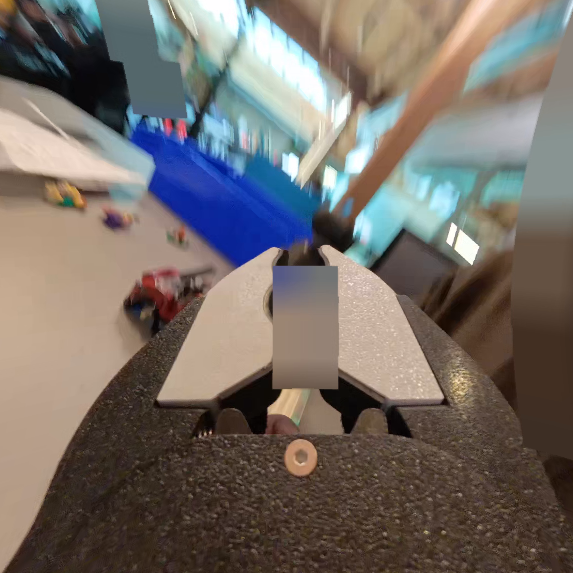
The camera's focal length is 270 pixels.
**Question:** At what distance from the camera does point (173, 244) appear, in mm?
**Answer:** Approximately 403 millimetres.

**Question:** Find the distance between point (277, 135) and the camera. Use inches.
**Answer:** 174.4 inches from the camera.

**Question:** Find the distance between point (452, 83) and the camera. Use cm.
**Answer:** The depth is 147.9 centimetres.

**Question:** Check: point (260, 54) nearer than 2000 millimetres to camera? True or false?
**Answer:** false

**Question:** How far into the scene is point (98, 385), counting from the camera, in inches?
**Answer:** 7.5 inches.

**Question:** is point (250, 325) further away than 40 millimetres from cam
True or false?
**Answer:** true

